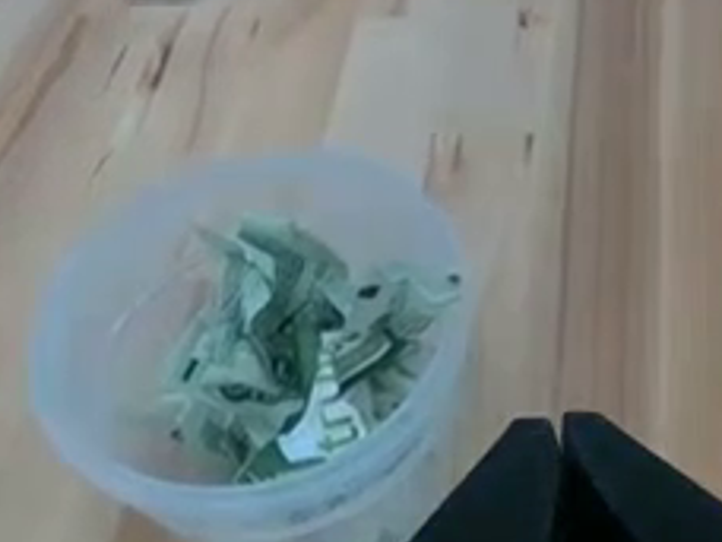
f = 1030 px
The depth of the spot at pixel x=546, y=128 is 15.4 inches.
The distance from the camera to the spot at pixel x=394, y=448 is 8.6 inches.
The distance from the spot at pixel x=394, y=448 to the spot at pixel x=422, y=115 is 8.3 inches.
